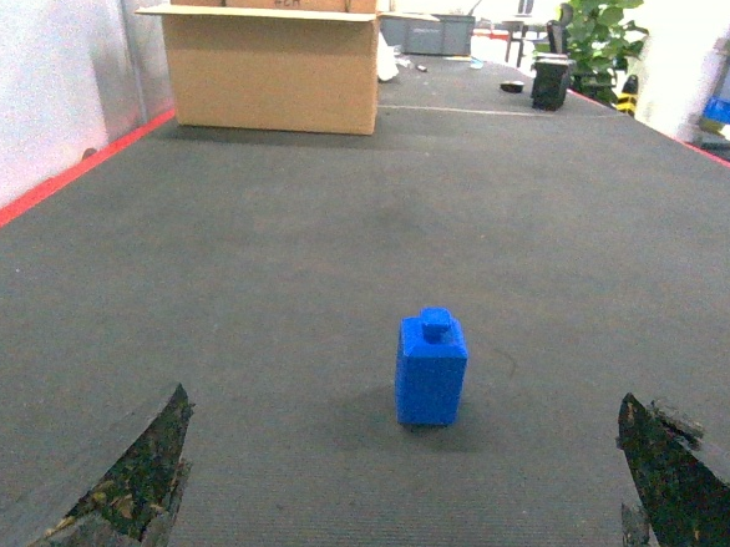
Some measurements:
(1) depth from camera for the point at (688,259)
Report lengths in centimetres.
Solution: 67.0 centimetres
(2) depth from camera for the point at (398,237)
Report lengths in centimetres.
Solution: 69.2 centimetres
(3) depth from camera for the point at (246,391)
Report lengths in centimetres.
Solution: 41.0 centimetres
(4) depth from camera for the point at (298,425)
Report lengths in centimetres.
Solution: 37.9 centimetres
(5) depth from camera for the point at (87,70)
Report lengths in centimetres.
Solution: 96.7 centimetres
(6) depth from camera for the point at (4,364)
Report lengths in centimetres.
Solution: 42.9 centimetres
